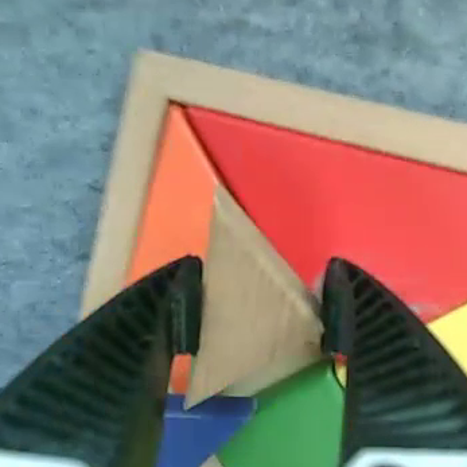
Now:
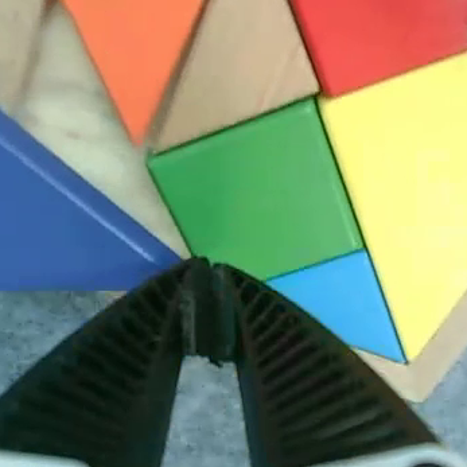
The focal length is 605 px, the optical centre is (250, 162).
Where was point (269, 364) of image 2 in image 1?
on the gripper
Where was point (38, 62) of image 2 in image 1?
hidden
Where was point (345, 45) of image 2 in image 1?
hidden
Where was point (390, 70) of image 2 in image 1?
hidden
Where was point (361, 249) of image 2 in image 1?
out of view
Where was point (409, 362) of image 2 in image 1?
out of view
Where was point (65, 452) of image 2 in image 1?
on the gripper
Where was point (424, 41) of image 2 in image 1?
hidden
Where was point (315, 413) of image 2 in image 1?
on the gripper
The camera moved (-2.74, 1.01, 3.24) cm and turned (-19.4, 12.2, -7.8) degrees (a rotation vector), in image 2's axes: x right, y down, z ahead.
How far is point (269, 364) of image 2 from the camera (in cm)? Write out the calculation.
Same point in image 1: it moves with the camera, so can't triangulate
Depth by eye ~ 9.7 cm
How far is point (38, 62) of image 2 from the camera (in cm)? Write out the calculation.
Same point in image 1: hidden, so can't triangulate
Depth by eye ~ 11.5 cm
